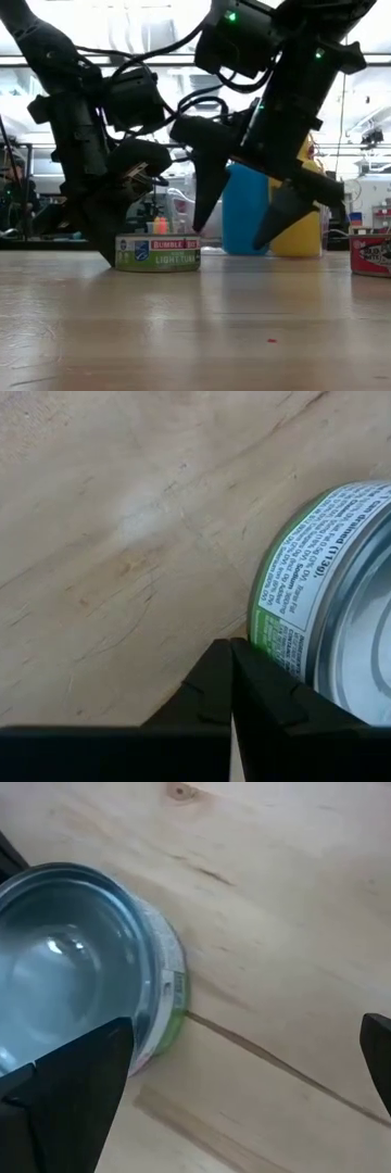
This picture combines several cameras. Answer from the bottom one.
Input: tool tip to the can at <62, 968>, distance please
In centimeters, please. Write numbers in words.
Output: eight centimetres
